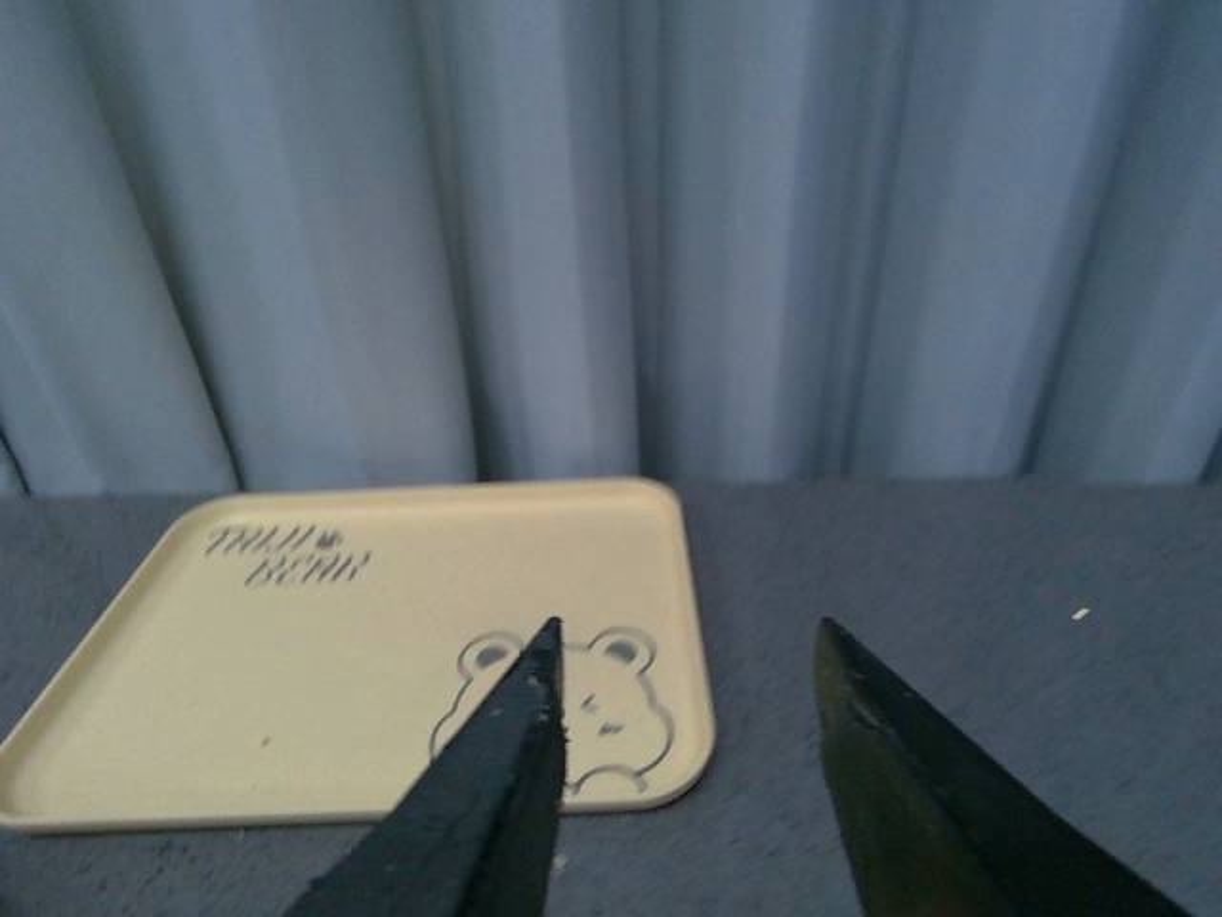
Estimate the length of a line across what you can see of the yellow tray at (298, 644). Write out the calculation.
Real size ~ 32.3 cm
Edge pixels: (63, 666), (699, 642)
Size in pixels = sqrt((699 - 63)**2 + (666 - 642)**2) = 636 px
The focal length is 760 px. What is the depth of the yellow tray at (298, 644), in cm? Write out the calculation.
Distance from the camera = focal length * real size / size in pixels = 760 * 32.3 / 636 = 38.6 cm
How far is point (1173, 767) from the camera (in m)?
0.314
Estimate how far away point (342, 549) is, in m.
0.477
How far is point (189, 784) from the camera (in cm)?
33.3
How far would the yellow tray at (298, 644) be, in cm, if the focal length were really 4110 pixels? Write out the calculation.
Distance from the camera = focal length * real size / size in pixels = 4110 * 32.3 / 636 = 208.7 cm
